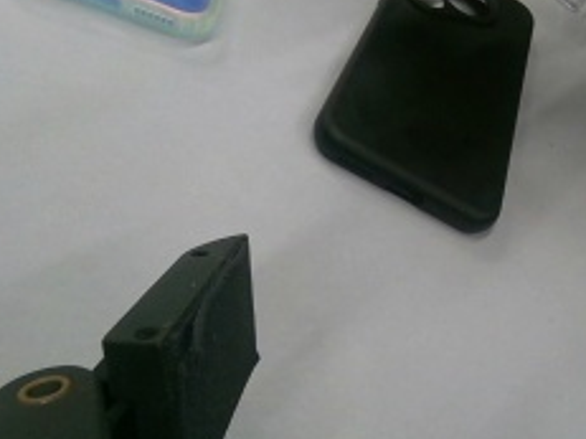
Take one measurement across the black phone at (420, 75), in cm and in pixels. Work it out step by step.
Actual size ≈ 7.5 cm
Edge pixels: (359, 42), (513, 125)
Size in pixels = √((513 - 359)² + (125 - 42)²) = 175 px
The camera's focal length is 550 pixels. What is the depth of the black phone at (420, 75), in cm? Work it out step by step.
Depth = focal length × actual size / size in pixels = 550 × 7.5 / 175 = 23.6 cm
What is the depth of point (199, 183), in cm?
17.3
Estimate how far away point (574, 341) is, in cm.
20.8
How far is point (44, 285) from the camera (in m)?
0.141
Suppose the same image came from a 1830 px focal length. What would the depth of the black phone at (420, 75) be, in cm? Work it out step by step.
Depth = focal length × actual size / size in pixels = 1830 × 7.5 / 175 = 78.4 cm
